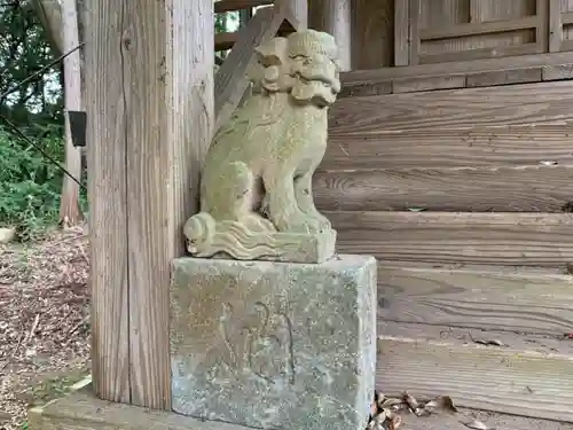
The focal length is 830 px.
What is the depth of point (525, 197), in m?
2.214
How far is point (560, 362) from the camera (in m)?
1.745
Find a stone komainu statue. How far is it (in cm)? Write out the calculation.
Location: (272, 161)
Endpoints: (242, 257), (308, 30)
Size in the image = √((308 - 242)² + (257 - 30)²) = 236 px
Real size ≈ 49.0 cm
Distance = focal length · real size / size in the image = 830 · 49.0 / 236 = 172.3 cm
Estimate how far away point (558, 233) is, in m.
2.034
